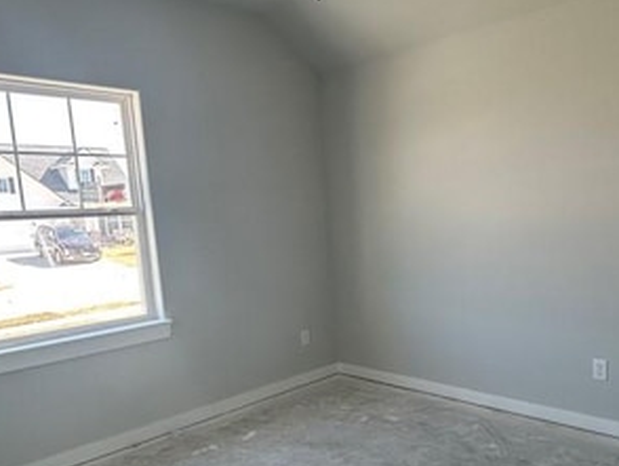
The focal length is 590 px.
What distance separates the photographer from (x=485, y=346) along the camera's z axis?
3.71 metres

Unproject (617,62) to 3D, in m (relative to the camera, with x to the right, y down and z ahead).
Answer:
(1.62, -0.88, 3.00)

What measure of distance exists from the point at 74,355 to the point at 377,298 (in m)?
2.09

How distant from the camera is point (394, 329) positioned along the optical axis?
4291mm

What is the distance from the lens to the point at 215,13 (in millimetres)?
4003

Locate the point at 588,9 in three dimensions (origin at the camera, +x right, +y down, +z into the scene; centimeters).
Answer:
(150, -117, 310)

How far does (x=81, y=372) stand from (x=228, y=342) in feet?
3.21

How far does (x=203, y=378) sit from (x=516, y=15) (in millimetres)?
2950

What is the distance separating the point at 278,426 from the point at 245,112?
210 centimetres

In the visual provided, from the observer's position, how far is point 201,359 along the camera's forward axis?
12.8 ft

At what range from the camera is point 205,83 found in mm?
3964

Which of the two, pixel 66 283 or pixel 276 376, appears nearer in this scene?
pixel 66 283

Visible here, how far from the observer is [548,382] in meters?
3.38

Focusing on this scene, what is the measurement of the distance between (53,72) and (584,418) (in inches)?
137

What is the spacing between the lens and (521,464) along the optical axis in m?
2.82

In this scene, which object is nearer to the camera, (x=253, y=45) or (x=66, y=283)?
(x=66, y=283)

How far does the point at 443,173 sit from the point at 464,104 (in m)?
0.46

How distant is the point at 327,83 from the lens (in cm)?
456

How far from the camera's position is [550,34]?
10.8ft

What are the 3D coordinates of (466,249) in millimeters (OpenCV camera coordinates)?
(1049, 121, 3793)
